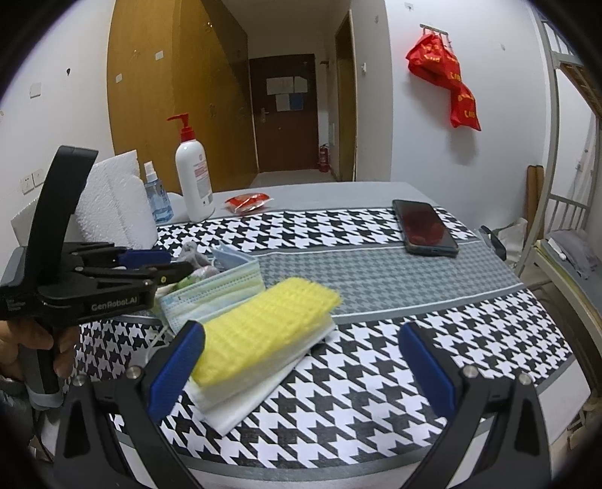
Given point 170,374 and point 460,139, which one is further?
point 460,139

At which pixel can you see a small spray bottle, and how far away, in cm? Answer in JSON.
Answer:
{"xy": [156, 199], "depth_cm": 38.9}

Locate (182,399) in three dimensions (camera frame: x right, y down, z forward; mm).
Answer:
(-89, 107, 130)

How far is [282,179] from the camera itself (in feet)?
10.94

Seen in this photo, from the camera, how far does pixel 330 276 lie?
24.3 centimetres

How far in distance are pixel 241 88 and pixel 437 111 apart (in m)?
2.67

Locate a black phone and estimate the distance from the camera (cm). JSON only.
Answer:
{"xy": [425, 227], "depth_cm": 30.1}

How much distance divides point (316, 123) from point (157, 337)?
3882 millimetres

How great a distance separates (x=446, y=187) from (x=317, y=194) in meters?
1.25

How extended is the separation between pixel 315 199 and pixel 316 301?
314 millimetres

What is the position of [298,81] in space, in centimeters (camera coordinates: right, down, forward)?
(-4.2, -276.7, 289.8)

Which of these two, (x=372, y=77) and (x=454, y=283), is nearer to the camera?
(x=454, y=283)

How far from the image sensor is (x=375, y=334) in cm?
17.7

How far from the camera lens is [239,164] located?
258.2 cm

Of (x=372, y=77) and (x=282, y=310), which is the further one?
(x=372, y=77)

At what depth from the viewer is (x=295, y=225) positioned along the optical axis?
34.8cm

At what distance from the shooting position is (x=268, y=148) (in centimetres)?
353.7

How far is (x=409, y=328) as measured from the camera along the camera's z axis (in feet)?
0.32

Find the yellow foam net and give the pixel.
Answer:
[263, 331]

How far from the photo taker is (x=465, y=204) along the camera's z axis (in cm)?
130.5
